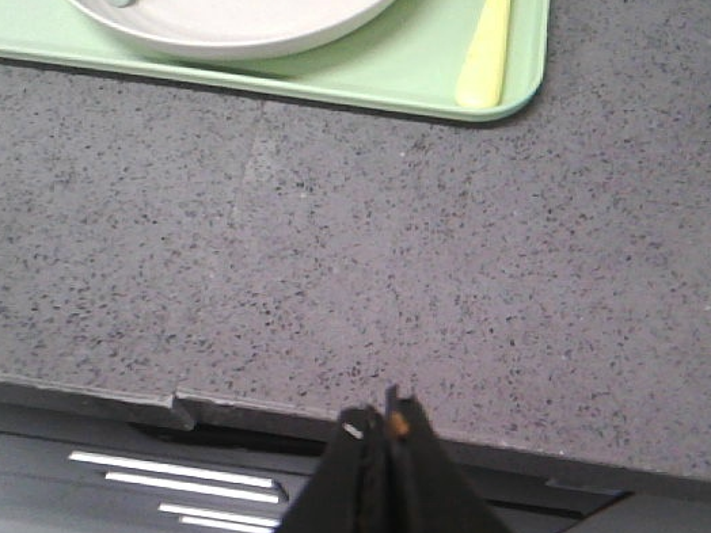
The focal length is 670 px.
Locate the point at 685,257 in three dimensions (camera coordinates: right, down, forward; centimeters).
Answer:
(14.9, -0.4, 30.0)

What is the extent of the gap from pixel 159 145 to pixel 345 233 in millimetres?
107

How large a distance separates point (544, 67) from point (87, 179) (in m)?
0.240

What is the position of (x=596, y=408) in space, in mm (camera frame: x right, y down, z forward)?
(97, 57, 268)

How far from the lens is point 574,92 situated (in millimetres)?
348

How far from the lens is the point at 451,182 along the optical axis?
32.3 centimetres

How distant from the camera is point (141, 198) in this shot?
0.322 m

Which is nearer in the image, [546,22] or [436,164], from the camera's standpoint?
[436,164]

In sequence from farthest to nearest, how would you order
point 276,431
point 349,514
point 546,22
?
point 546,22 → point 276,431 → point 349,514

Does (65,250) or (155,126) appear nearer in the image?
(65,250)

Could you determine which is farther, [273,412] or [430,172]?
[430,172]

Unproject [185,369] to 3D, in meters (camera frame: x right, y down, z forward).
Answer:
(-0.071, 0.043, 0.280)

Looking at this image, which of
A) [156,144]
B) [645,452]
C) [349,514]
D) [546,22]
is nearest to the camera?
[349,514]

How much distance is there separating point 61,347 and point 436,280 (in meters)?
0.163

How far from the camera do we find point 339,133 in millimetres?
339

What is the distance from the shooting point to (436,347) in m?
0.282

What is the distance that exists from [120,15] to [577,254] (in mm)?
278

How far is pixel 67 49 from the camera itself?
1.201ft

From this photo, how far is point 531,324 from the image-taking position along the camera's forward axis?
28.6cm

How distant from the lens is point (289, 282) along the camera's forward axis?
11.76 inches

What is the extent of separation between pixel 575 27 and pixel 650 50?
0.042 metres

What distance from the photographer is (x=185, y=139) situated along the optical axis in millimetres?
339

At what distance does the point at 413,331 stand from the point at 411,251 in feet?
0.130
